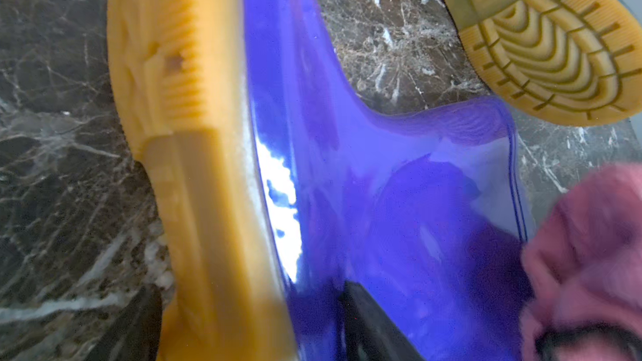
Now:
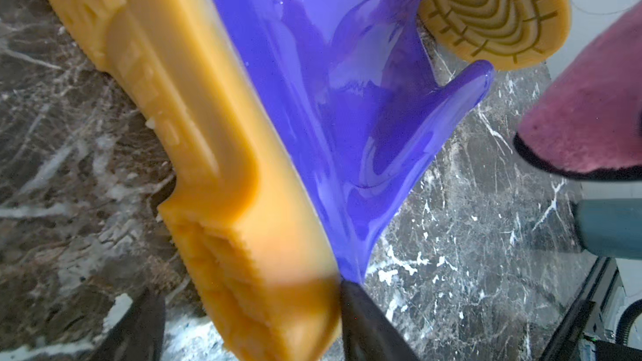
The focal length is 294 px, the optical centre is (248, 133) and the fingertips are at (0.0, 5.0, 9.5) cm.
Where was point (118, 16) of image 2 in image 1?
[161, 139]
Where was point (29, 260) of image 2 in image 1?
[82, 353]
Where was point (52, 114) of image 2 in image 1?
[109, 203]
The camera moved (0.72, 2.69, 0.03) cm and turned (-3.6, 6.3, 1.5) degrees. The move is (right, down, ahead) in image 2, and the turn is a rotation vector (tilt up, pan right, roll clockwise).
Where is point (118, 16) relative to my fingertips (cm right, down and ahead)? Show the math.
Match in image 1: (161, 139)
Lens distortion: small
Without the rotation = (161, 139) rotated by (3.6, -6.3, -1.5) degrees = (124, 123)
Shift in y = 123 - 16 = 107 px
Pixels from centre = 123 - 133 = -10 px
Depth = (focal length * move down - pixels from centre * move ahead) / shift = (294 * 2.69 - (-10) * 0.03) / 107 = (790.86 - (-0.3)) / 107 = 791.16 / 107 = 7.4 cm
Right of the camera = (x - centre x) * depth / focal length = (118 - 248) * 7.4 / 294 = -3.3 cm
Down from the camera = (y - centre y) * depth / focal length = (16 - 133) * 7.4 / 294 = -2.9 cm
Offset = (right, down, depth) - fingertips = (-3.3, -2.9, 7.4) - (0.0, 5.0, 9.5) = (-3.3, -7.9, -2.1) cm
Between the fingers? no
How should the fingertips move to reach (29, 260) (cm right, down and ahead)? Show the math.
Match in image 1: (82, 353)
Lens distortion: small
Without the rotation = (82, 353) rotated by (3.6, -6.3, -1.5) degrees = (51, 344)
Shift in y = 344 - 260 = 84 px
Pixels from centre = 344 - 133 = 211 px
Depth = (focal length * move down - pixels from centre * move ahead) / shift = (294 * 2.69 - 211 * 0.03) / 84 = (790.86 - 6.33) / 84 = 784.53 / 84 = 9.3 cm
Right of the camera ≈ -7.0 cm
Down from the camera ≈ 3.8 cm
Offset = (right, down, depth) - fingertips = (-7.0, 3.8, 9.3) - (0.0, 5.0, 9.5) = (-7.0, -1.2, -0.2) cm
Between the fingers? no
